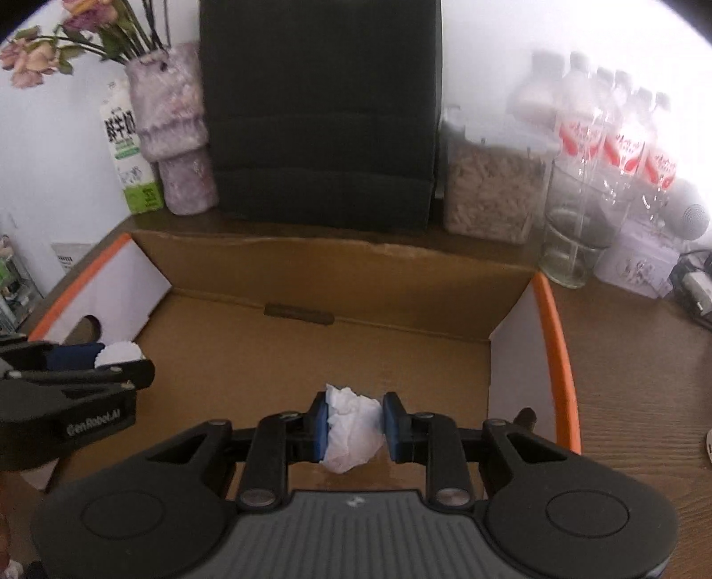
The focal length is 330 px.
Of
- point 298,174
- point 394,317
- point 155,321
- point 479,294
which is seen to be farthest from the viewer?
point 298,174

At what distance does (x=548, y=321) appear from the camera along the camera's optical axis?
0.151m

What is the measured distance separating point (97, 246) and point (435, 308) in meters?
0.484

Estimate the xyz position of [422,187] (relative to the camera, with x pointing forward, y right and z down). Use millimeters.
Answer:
(295, 64, -128)

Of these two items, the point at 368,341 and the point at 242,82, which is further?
the point at 242,82

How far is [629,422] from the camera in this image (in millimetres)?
173

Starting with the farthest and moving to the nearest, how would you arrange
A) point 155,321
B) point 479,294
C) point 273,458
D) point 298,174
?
point 298,174 → point 155,321 → point 479,294 → point 273,458

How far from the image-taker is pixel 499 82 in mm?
282

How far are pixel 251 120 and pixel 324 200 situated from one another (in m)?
0.121

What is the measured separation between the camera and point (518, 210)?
0.955 feet

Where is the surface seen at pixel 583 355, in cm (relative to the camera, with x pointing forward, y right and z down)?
(21.9, 18.1, 2.7)

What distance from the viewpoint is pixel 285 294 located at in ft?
0.761

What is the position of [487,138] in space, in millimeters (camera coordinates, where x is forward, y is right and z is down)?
(242, 115, -161)

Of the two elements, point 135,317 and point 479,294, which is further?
point 135,317

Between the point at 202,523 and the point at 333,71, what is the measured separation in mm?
327

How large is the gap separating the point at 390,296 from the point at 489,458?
0.144 metres

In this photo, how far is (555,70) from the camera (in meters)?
0.239

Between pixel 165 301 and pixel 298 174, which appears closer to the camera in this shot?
pixel 165 301

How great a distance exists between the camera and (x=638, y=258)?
244mm

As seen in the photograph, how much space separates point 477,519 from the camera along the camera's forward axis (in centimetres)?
5.0

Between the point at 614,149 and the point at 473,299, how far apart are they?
0.278 meters

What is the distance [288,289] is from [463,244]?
0.194 metres

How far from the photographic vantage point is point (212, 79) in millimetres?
261
